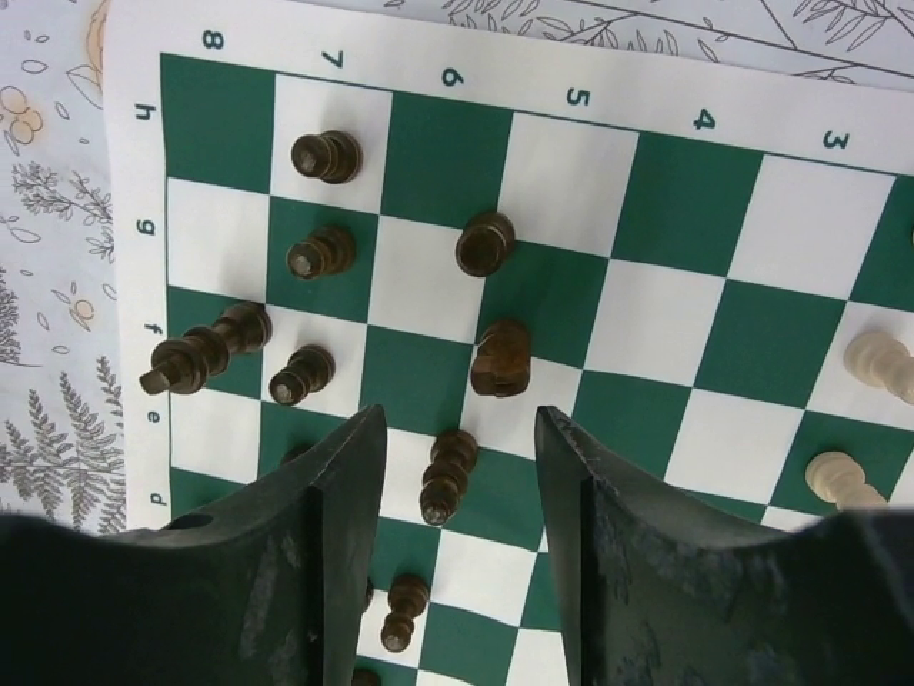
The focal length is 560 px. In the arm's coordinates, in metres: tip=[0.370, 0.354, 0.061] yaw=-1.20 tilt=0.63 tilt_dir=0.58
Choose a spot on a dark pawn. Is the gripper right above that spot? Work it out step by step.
Dark pawn: pixel (329, 156)
Spot straight below the gripper: (477, 373)
Error right in the image: about -0.037 m
Error up in the image: about 0.069 m
Image right, in the arm's axes = (cos(yaw), sin(yaw)) = (cos(-1.20), sin(-1.20)) = (0.362, -0.932)
Image up, in the arm's axes = (-sin(yaw), cos(yaw)) = (0.932, 0.362)
Move = error right * image right + error up * image up = -0.037 * (0.362, -0.932) + 0.069 * (0.932, 0.362) = (0.051, 0.059) m
New position = tip + move = (0.370, 0.354) + (0.051, 0.059) = (0.421, 0.413) m
Length of the move = sqrt(0.051^2 + 0.059^2) = 0.078 m
Lined up (within 0.02 m)? 0.078 >= 0.02, so no
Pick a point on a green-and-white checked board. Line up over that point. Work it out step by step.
Green-and-white checked board: pixel (711, 217)
Spot straight below the gripper: (477, 373)
Error right in the image: about 0.071 m
Error up in the image: about 0.052 m
Image right, in the arm's axes = (cos(yaw), sin(yaw)) = (cos(-1.20), sin(-1.20)) = (0.362, -0.932)
Image up, in the arm's axes = (-sin(yaw), cos(yaw)) = (0.932, 0.362)
Move = error right * image right + error up * image up = 0.071 * (0.362, -0.932) + 0.052 * (0.932, 0.362) = (0.074, -0.047) m
New position = tip + move = (0.370, 0.354) + (0.074, -0.047) = (0.444, 0.307) m
Length of the move = sqrt(0.074^2 + (-0.047)^2) = 0.088 m
Already lined up (within 0.02 m)? 0.088 >= 0.02, so no
